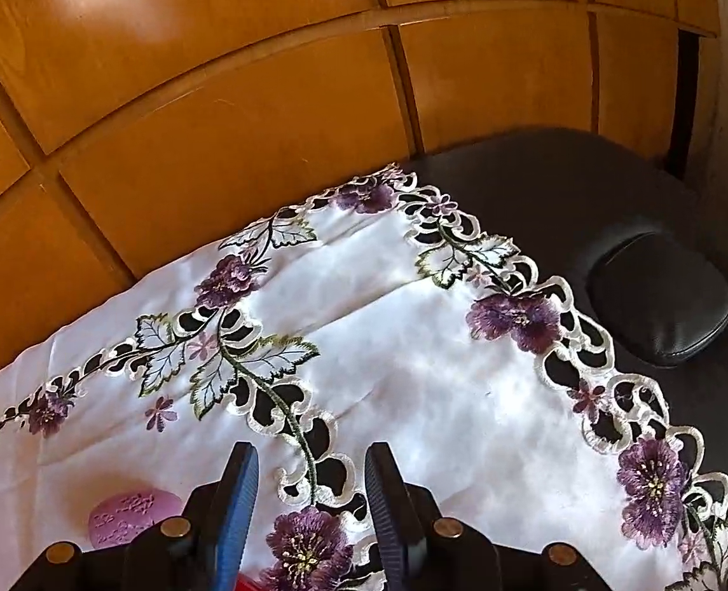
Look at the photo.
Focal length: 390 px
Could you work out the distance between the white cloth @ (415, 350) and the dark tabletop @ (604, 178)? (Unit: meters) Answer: 0.297 meters
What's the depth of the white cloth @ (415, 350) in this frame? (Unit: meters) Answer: 0.240 meters
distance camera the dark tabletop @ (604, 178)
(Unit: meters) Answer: 0.344 meters
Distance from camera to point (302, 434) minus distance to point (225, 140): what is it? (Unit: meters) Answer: -0.154 meters
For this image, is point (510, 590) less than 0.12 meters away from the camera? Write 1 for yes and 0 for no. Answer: 1
